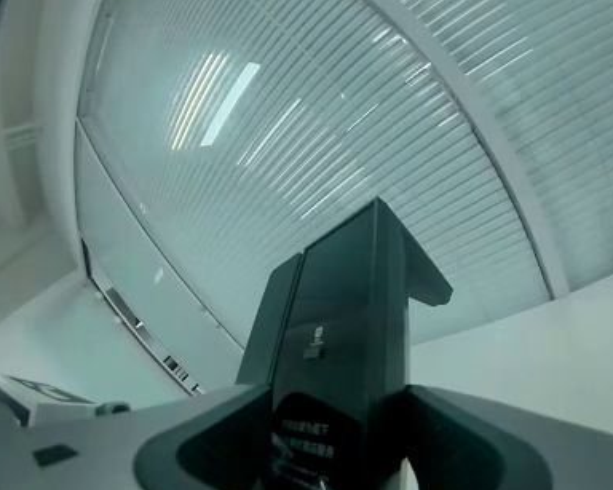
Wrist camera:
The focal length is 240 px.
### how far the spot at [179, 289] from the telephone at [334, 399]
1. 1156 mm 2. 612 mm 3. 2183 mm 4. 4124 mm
1

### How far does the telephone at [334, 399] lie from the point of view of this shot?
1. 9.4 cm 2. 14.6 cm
1

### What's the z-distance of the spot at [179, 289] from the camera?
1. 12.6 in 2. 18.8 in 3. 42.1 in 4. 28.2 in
3

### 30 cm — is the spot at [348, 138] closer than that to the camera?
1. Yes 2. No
2

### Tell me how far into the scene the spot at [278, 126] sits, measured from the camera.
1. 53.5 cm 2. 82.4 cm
1

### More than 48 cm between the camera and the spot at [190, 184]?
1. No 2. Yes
2

